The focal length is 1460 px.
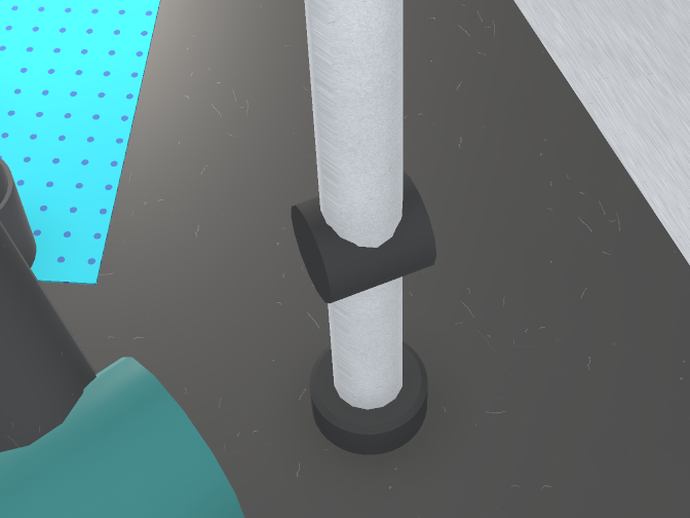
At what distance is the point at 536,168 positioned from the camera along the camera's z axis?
41.64 inches

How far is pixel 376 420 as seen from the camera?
35.54 inches

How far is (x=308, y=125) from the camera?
108.8cm

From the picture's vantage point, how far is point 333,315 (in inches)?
33.05

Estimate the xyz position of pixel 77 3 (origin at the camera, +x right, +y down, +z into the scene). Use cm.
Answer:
(-21.5, -20.5, 116.8)

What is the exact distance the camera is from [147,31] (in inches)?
45.17

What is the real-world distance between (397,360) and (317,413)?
0.236ft

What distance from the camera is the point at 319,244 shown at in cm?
76.2

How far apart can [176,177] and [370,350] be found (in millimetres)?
277

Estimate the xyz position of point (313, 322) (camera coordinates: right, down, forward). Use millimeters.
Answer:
(-21, 43, 988)

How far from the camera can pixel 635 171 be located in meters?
2.006

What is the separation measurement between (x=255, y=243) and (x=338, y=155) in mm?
327

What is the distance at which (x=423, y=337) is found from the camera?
97.8cm

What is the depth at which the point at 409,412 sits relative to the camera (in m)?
0.907

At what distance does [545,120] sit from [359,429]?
12.13 inches

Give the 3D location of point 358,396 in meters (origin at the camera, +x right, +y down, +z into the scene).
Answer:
(0.009, 0.084, 0.897)
